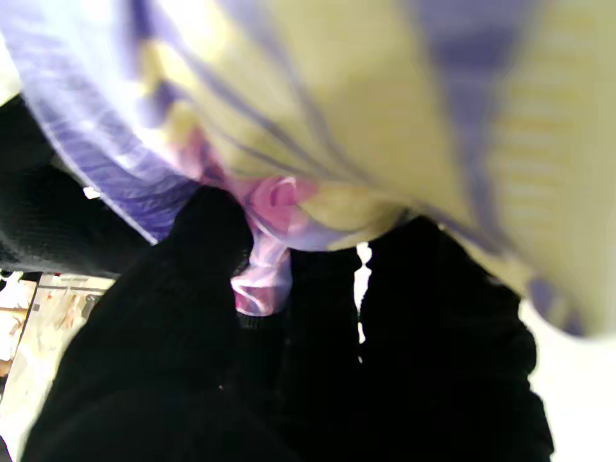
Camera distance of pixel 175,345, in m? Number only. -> 0.062
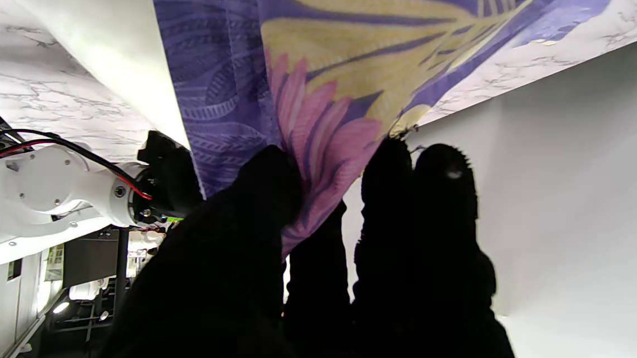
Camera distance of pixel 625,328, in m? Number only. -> 0.367
